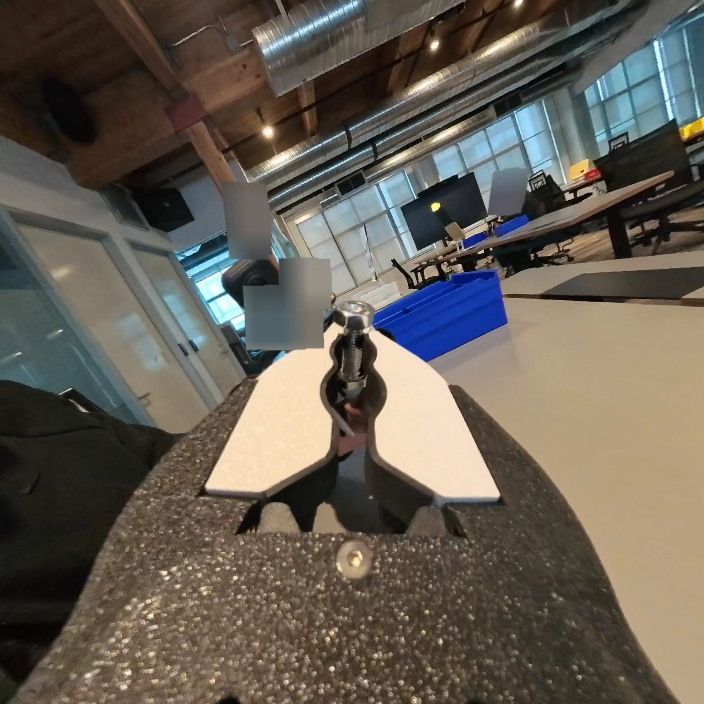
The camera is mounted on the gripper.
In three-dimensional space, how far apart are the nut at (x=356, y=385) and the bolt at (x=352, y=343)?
0.02 meters.
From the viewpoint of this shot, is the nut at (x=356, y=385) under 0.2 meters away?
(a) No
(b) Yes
(b)
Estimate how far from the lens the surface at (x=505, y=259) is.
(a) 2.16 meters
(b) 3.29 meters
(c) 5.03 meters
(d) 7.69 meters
(b)
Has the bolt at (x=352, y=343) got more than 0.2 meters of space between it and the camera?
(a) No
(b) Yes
(a)
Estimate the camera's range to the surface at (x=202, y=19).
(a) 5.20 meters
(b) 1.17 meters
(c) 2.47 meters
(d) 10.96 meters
(c)
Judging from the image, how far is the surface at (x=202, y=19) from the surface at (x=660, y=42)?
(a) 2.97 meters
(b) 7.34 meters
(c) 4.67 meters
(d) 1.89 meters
(b)
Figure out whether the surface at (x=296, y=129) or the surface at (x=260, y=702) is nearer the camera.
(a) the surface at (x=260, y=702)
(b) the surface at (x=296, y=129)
(a)
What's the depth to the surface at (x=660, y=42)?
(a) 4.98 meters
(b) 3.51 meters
(a)
